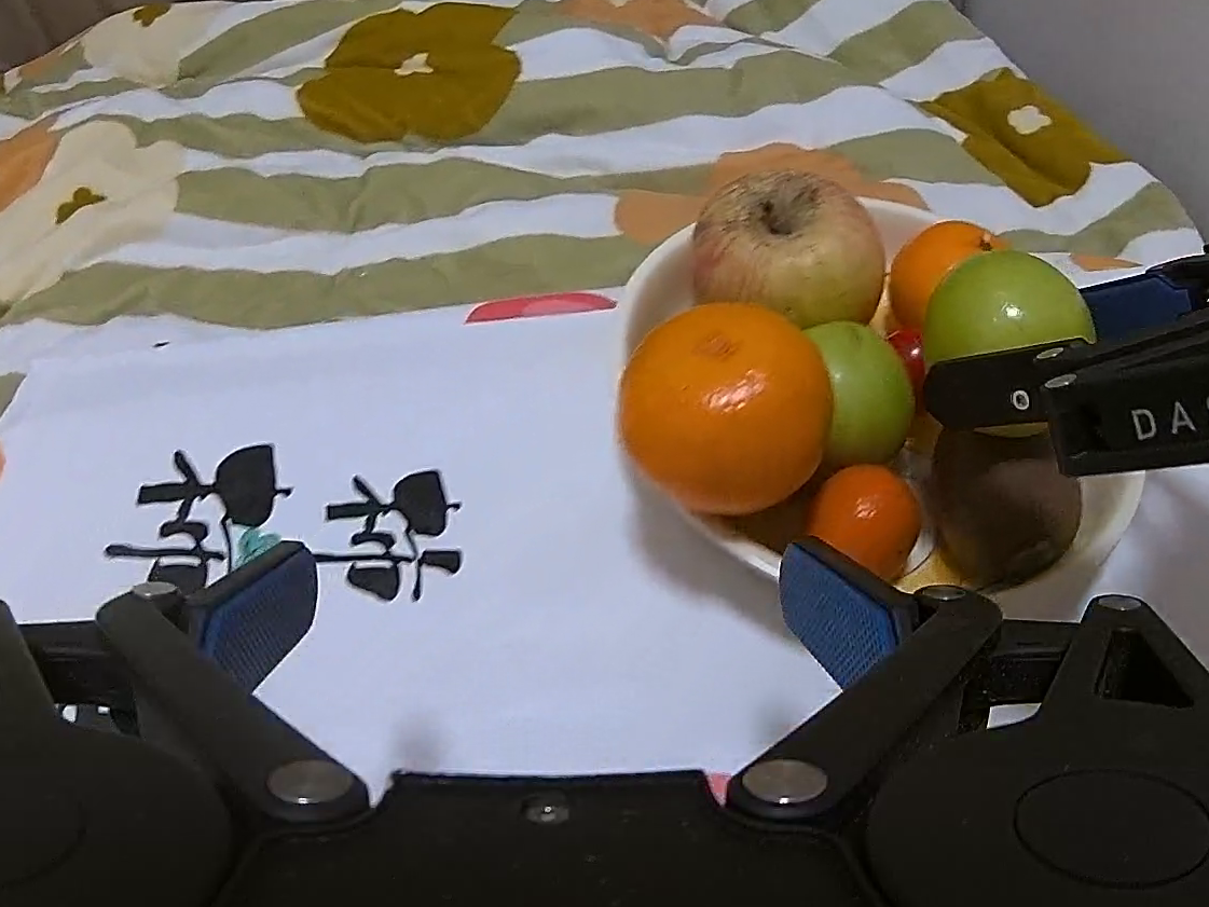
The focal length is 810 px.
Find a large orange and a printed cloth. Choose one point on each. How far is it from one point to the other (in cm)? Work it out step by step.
Large orange: pixel (725, 406), depth ~ 19.7 cm
Printed cloth: pixel (450, 438), depth ~ 29.1 cm
Gap in the image plane ~ 8.1 cm
Depth gap = 29.1 - 19.7 = 9.4 cm
Distance = sqrt(gap in the image plane**2 + depth gap**2) = sqrt(8.1**2 + 9.4**2) = 12.4 cm
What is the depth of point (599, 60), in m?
0.783
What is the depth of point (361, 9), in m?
0.943
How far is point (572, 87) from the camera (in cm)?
77.3
